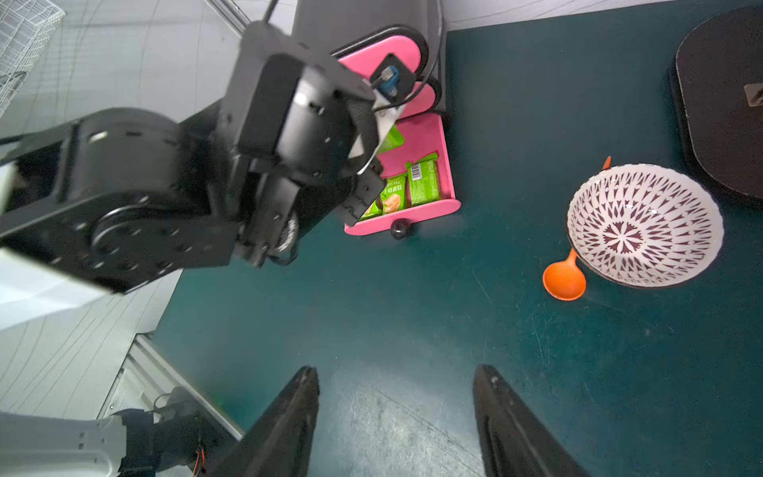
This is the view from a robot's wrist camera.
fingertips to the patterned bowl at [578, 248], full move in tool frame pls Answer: 200 mm to the right, then 52 mm down, then 186 mm forward.
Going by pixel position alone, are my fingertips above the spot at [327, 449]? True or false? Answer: True.
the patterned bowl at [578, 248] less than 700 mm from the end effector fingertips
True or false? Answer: True.
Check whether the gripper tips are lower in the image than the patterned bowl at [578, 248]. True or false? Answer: True.
